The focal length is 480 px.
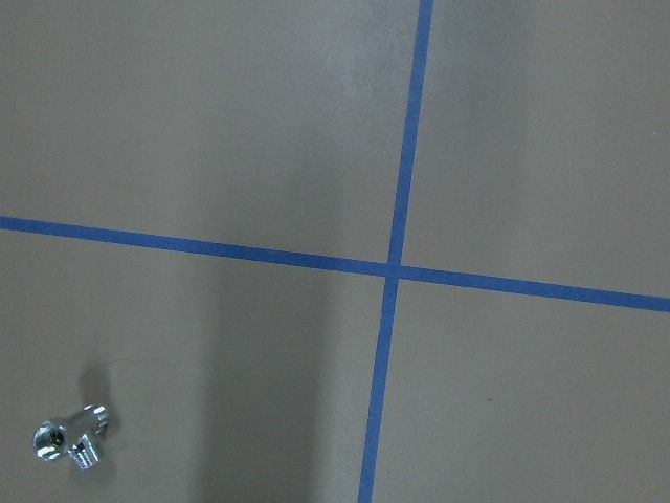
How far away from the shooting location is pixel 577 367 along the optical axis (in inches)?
13.89

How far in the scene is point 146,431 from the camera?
0.370 meters

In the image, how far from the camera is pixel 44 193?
38.2 centimetres

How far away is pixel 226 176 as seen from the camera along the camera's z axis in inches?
14.70

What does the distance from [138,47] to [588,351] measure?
0.415 meters

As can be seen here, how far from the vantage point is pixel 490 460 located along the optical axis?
13.93 inches

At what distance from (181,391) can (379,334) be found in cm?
15.7

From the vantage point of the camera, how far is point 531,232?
0.358m

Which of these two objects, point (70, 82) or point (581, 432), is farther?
point (70, 82)

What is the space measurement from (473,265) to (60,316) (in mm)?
322

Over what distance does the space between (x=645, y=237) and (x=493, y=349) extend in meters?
0.138

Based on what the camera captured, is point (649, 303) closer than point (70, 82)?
Yes

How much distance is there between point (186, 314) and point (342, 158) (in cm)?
16.9

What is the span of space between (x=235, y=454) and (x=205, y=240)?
0.537ft

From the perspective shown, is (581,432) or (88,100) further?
(88,100)

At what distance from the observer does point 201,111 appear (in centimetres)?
37.7

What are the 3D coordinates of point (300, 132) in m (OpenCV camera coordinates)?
(-0.026, -0.090, 0.371)

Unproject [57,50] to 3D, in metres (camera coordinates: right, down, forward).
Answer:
(-0.223, -0.160, 0.386)

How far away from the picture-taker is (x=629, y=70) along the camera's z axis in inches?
14.10

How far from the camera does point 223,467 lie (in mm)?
365

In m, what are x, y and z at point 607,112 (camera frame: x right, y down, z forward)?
(0.202, -0.102, 0.358)
